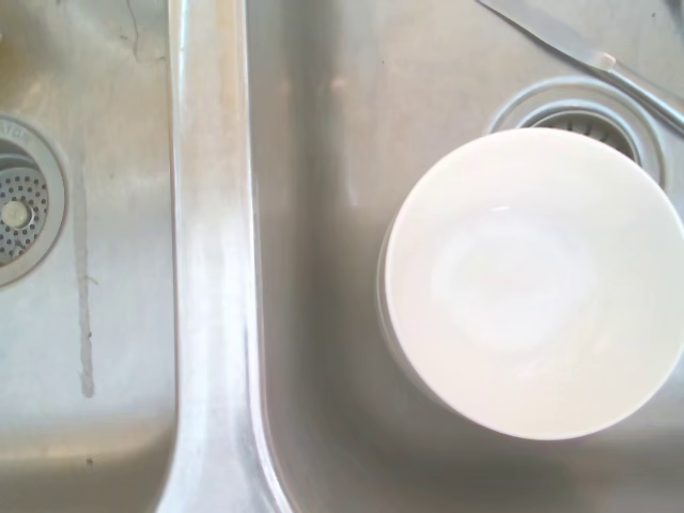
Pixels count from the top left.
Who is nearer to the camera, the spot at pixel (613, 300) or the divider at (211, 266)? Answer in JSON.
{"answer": "divider at (211, 266)"}

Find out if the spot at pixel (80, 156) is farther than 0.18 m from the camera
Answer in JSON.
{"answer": true}

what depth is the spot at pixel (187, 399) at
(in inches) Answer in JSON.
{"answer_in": 8.8}

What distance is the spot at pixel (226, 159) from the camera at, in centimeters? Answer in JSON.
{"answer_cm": 23.0}

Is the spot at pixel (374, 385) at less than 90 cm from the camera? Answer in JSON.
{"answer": true}

